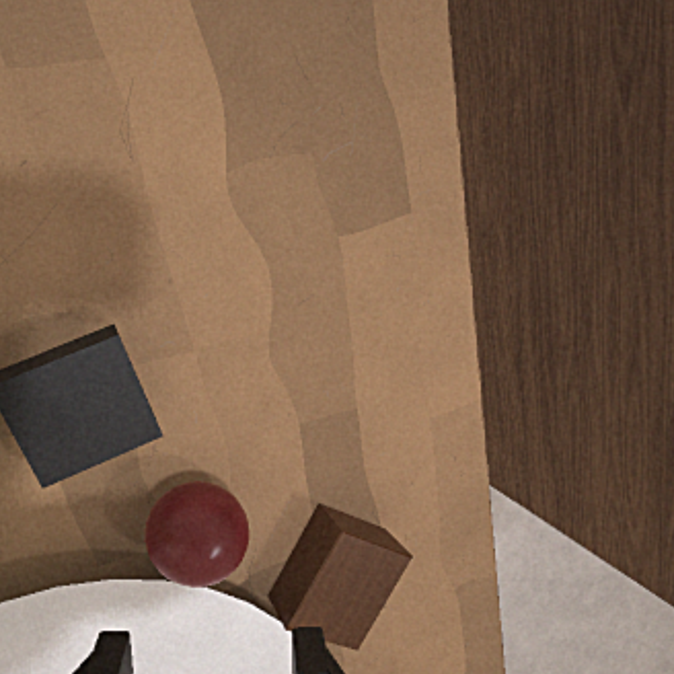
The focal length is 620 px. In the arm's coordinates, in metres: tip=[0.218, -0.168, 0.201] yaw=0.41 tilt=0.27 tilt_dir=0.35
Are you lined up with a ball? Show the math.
Ball: at (196, 535)
Going straight down, the gripper lands at: (152, 471)
Gap right in the image ≈ 0.009 m
Gap up in the image ≈ -0.009 m
Image right, in the arm's axes = (cos(yaw), sin(yaw)) = (cos(0.41), sin(0.41)) = (0.917, 0.399)
Image up, in the arm's axes = (-sin(yaw), cos(yaw)) = (-0.399, 0.917)
Move = gap right × image right + gap up × image up = 0.009 × (0.917, 0.399) + (-0.009) × (-0.399, 0.917) = (0.012, -0.005) m
New position = tip + move = (0.218, -0.168) + (0.012, -0.005) = (0.230, -0.173) m
Length of the move = √(0.012² + (-0.005)²) = 0.013 m
Lined up (within 0.02 m)? 0.013 < 0.02, so yes
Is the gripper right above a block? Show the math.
Block: at (75, 405)
Going straight down, the gripper lands at: (152, 471)
Gap right in the image ≈ -0.025 m
Gap up in the image ≈ 0.035 m
Image right, in the arm's axes = (cos(yaw), sin(yaw)) = (cos(0.41), sin(0.41)) = (0.917, 0.399)
Image up, in the arm's axes = (-sin(yaw), cos(yaw)) = (-0.399, 0.917)
Move = gap right × image right + gap up × image up = -0.025 × (0.917, 0.399) + 0.035 × (-0.399, 0.917) = (-0.037, 0.022) m
New position = tip + move = (0.218, -0.168) + (-0.037, 0.022) = (0.181, -0.146) m
Length of the move = √((-0.037)² + 0.022²) = 0.043 m
Lined up (within 0.02 m)? 0.043 ≥ 0.02, so no
